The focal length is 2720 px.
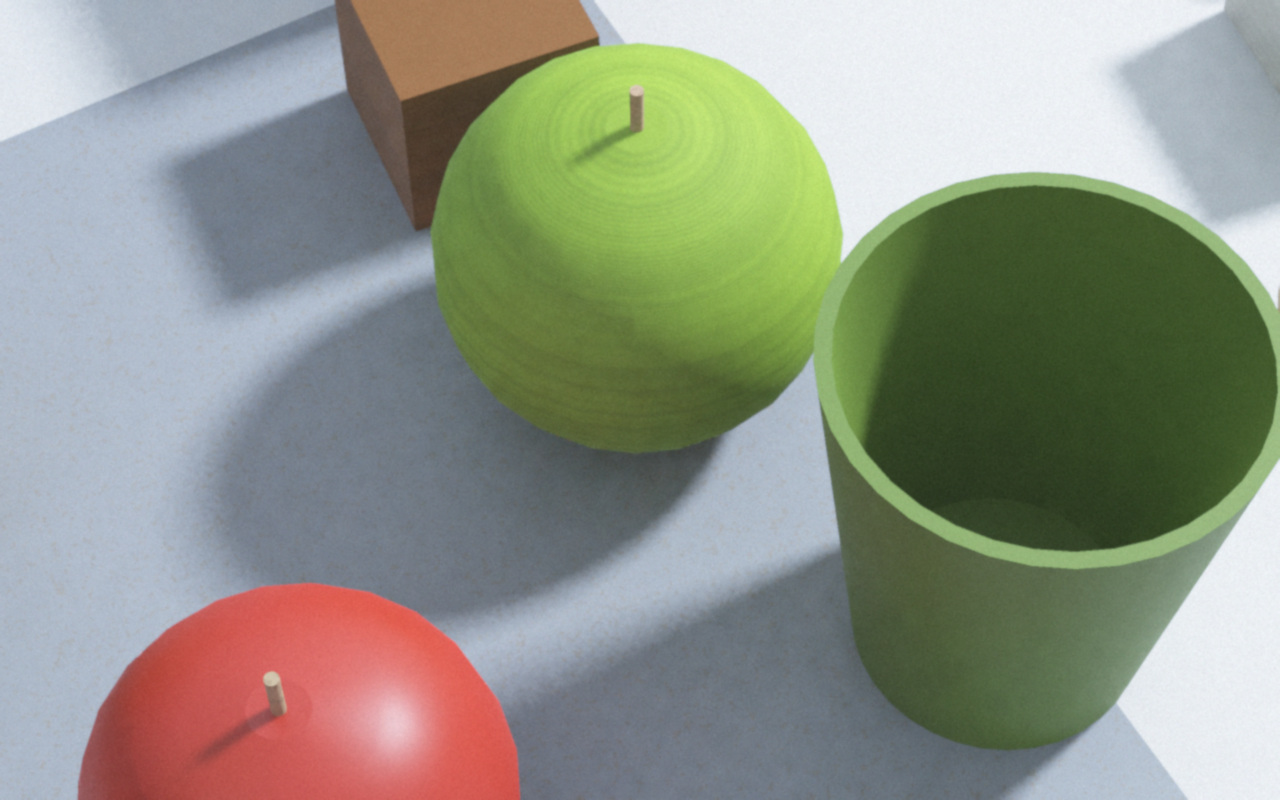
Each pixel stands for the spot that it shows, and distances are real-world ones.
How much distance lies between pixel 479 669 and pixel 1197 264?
0.152 metres

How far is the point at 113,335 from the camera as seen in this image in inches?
21.64

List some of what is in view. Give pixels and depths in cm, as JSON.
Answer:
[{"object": "cup", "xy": [1038, 435], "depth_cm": 50.8}]

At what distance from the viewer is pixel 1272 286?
21.91 inches

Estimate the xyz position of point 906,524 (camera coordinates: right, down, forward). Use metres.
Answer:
(0.042, 0.020, 0.428)

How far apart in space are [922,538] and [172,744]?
122 mm

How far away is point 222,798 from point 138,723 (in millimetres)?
21

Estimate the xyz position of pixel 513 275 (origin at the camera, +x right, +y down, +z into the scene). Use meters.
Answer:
(-0.023, -0.022, 0.485)

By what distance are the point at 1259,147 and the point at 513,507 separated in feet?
0.590

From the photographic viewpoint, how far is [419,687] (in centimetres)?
43.5

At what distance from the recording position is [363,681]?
1.416ft

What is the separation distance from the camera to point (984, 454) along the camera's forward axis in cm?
51.3

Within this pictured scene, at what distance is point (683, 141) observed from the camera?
486mm

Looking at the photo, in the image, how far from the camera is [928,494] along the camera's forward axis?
517mm

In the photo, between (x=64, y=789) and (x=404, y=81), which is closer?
(x=64, y=789)

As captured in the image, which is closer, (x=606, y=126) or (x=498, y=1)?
(x=606, y=126)

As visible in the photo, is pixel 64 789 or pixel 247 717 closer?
pixel 247 717

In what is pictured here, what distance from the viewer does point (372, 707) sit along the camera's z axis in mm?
429
